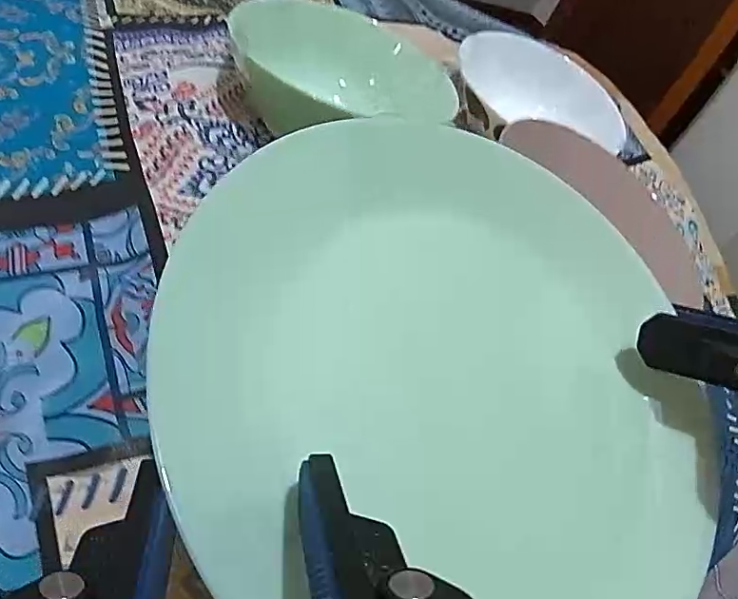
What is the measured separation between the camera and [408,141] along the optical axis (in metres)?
0.180

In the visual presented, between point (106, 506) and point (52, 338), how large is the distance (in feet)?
0.245

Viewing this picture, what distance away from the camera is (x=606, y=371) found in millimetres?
181

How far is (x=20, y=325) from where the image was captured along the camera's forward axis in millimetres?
208

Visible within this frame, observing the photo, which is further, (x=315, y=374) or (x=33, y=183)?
(x=33, y=183)

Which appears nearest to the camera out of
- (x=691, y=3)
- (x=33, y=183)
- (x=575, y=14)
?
(x=33, y=183)

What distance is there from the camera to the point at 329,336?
14.5 cm

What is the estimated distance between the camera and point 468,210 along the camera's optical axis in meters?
0.184

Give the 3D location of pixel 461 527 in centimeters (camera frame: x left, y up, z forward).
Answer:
(-2.5, -5.6, 13.7)

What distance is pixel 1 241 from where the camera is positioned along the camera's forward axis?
226mm

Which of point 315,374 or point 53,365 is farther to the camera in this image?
point 53,365

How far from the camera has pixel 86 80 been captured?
1.020ft

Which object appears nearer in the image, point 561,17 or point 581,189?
point 581,189

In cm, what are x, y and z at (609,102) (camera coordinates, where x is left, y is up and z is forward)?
(-20.9, 16.4, 44.5)

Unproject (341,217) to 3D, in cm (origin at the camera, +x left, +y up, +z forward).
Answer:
(0.7, 2.3, 16.0)

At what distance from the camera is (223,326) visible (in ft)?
0.415

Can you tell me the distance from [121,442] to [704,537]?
20.6 cm

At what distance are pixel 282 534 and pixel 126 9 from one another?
16.09 inches

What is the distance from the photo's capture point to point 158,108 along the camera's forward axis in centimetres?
30.5

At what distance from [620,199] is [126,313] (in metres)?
0.320

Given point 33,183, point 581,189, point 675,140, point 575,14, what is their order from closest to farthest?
point 33,183
point 581,189
point 675,140
point 575,14

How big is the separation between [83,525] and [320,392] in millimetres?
108

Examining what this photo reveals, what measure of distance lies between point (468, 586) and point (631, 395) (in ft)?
0.292
